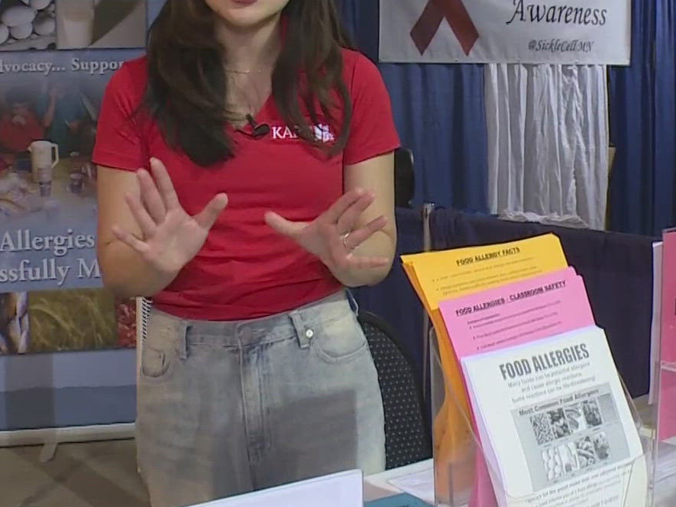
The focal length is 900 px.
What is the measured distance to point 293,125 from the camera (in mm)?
1060

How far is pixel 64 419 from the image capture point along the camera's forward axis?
132 inches

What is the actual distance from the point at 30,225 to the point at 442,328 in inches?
105

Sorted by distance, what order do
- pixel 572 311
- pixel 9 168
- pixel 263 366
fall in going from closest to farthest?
pixel 572 311 → pixel 263 366 → pixel 9 168

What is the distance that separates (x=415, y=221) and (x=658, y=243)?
184 cm

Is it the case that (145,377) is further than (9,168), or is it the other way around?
(9,168)

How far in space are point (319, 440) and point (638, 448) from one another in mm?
375

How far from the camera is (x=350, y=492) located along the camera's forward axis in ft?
2.64

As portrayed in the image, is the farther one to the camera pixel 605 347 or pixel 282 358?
pixel 282 358

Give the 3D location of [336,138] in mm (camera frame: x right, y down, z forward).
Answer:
(-3, -139, 1080)

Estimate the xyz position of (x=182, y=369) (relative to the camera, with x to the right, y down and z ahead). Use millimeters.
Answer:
(-187, 138, 1074)

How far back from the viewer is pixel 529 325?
2.85 ft

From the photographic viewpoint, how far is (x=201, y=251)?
3.49ft

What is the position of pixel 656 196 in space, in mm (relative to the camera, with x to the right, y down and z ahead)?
(2358, -430, 6829)

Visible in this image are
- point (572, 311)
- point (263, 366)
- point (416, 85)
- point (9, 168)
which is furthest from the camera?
point (416, 85)

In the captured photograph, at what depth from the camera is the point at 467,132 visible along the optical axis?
5464 mm

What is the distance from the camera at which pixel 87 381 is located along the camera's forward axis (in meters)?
3.35

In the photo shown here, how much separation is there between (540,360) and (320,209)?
0.35 meters

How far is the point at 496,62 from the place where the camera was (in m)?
5.53

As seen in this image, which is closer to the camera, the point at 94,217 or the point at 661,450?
the point at 661,450

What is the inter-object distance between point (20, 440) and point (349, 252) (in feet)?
8.90

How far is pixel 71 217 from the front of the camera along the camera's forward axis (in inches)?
127

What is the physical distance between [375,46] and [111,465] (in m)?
2.86
